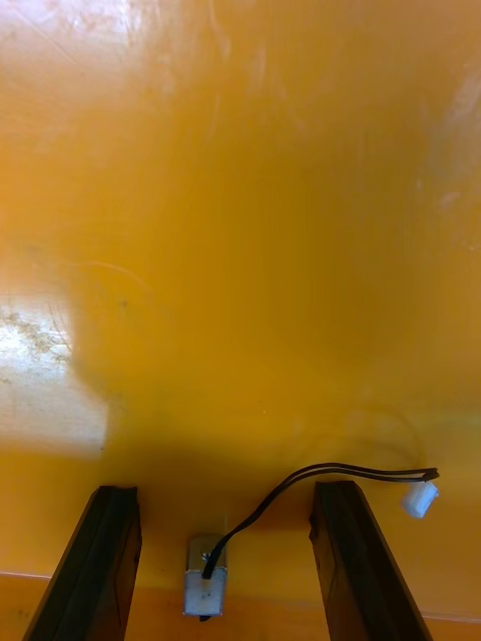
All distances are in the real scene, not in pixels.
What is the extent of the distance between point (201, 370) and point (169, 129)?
0.046 meters

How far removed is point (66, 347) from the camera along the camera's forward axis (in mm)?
79

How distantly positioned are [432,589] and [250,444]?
8.5 centimetres

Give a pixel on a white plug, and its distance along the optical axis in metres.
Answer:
(419, 498), 0.094 metres

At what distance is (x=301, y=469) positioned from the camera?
0.096 metres

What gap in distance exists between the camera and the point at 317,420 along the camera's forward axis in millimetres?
89

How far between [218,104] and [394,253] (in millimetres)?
39

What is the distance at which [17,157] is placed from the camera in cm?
6.2

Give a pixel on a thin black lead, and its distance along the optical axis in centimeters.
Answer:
(288, 482), 9.8 centimeters

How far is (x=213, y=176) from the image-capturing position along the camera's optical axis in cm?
6.4

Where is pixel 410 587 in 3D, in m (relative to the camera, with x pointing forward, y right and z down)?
(0.120, 0.055, 0.085)

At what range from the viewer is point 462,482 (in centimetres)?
9.9

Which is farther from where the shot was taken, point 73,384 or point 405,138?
point 73,384

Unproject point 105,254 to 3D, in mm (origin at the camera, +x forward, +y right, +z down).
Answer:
(70, -22, -10)

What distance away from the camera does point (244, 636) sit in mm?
115

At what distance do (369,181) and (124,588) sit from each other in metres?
0.097

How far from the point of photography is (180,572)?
4.50 inches

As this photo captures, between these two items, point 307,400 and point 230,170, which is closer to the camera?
point 230,170
